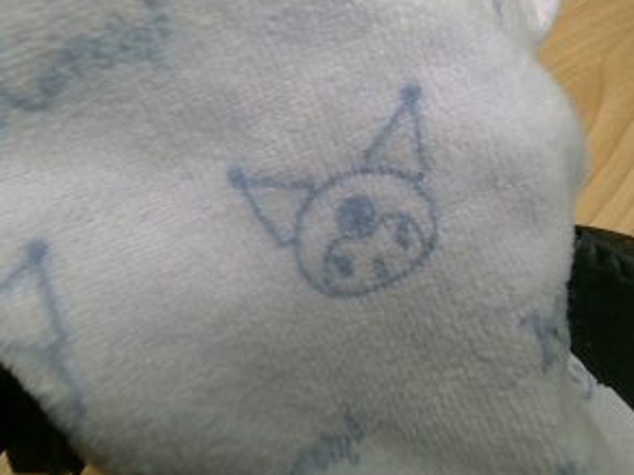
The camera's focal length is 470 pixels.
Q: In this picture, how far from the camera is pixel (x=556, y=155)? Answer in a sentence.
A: I'd estimate 6.8 centimeters.
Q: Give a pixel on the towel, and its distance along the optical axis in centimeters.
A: (x=258, y=229), 6.6 centimeters
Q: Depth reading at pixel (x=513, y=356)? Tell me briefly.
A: 6.8 centimeters from the camera.
